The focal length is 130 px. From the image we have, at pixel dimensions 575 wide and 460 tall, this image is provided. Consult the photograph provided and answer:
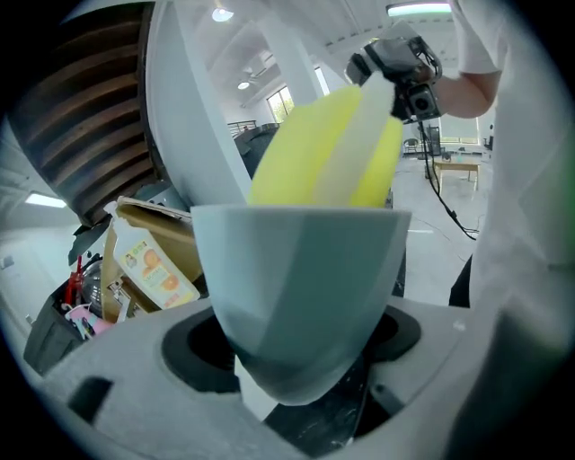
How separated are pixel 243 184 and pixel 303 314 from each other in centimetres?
78.6

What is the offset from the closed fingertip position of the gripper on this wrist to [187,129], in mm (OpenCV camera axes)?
(-717, -729, 563)

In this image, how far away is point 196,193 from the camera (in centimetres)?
122.7

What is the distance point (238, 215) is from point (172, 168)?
2.14 metres

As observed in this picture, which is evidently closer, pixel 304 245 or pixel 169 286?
pixel 304 245

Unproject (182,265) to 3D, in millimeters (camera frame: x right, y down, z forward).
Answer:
(-325, 114, 338)

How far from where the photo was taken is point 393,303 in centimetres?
6.3

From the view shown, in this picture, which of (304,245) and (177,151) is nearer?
(304,245)

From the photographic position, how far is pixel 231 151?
645mm

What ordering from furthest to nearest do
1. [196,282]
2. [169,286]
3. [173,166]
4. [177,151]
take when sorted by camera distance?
1. [173,166]
2. [177,151]
3. [196,282]
4. [169,286]

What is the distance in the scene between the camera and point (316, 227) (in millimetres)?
37

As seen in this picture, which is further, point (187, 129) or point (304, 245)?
point (187, 129)

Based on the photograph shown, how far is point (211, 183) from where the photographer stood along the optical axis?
2.887ft

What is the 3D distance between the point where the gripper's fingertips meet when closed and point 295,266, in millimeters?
83

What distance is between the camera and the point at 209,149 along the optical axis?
0.66 metres

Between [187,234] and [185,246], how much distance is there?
0.04 m

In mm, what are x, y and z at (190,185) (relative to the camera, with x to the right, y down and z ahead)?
(-1042, -444, 1196)

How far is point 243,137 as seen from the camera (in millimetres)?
792

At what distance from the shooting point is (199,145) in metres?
0.70

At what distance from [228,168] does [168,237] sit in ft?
1.66

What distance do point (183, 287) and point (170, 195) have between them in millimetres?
1221

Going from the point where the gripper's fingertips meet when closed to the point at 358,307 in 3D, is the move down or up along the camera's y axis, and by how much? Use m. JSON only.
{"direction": "up", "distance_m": 0.023}

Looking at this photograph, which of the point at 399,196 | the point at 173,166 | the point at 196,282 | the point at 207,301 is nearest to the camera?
the point at 207,301

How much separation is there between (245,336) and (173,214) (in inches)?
15.32

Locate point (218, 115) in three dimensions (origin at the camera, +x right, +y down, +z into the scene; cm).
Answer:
(-38.5, -60.4, 55.1)

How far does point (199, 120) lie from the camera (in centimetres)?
55.8

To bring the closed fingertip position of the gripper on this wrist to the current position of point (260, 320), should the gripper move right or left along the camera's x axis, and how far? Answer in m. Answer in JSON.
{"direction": "left", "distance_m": 0.019}
